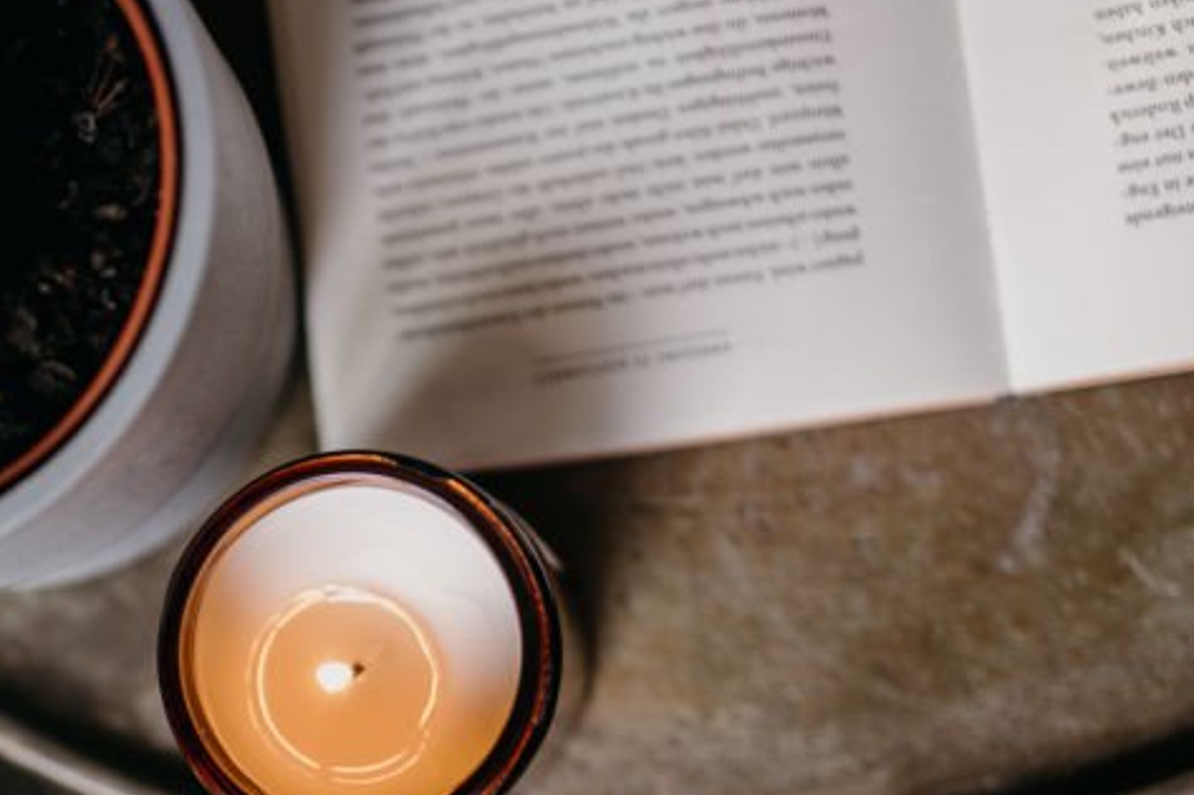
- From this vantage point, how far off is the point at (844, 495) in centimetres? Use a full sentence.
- The image puts the point at (844, 495) at a depth of 54.5 centimeters.
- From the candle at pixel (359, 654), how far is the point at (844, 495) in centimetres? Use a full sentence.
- From the candle at pixel (359, 654) to the point at (844, 495) it is 12.1 centimeters.
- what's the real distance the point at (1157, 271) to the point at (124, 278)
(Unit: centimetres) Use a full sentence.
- A straight line from the point at (1157, 271) to the point at (124, 278) would be 22.8 centimeters long.
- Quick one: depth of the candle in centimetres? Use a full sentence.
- In this image, the depth of the candle is roughly 50.4 centimeters.
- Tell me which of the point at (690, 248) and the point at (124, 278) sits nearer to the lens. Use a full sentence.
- For the point at (690, 248) versus the point at (124, 278), closer to the camera is the point at (124, 278).
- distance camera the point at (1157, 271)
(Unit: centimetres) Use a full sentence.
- Measured from the camera, the point at (1157, 271) is 53.1 centimeters away.
